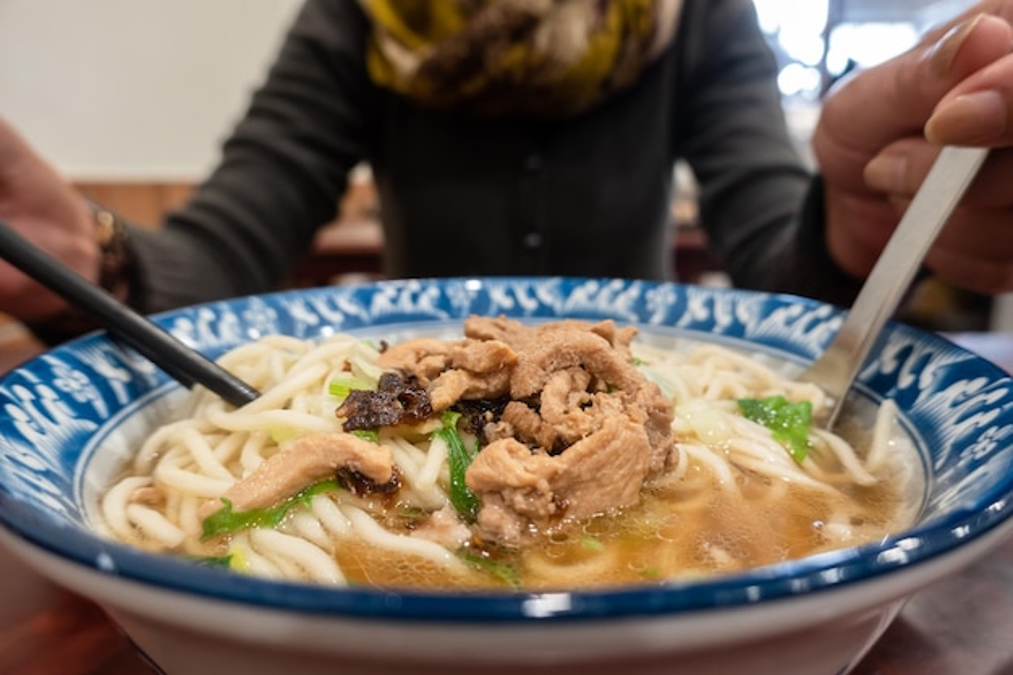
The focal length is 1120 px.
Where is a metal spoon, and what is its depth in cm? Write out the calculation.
Position in the image: (894, 272)
Opposite edges: (826, 424), (968, 149)
Size in the image = sqrt((968 - 826)^2 + (424 - 149)^2) = 309 px
True size: about 6.9 cm
Depth = focal length * true size / size in the image = 1120 * 6.9 / 309 = 25.0 cm
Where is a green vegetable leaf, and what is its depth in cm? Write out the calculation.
Position in the image: (259, 515)
Opposite edges: (201, 533), (337, 488)
Size in the image = sqrt((337 - 201)^2 + (533 - 488)^2) = 143 px
True size: about 2.7 cm
Depth = focal length * true size / size in the image = 1120 * 2.7 / 143 = 21.1 cm
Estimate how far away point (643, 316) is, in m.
0.311
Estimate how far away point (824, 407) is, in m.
0.267
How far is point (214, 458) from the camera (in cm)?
24.5
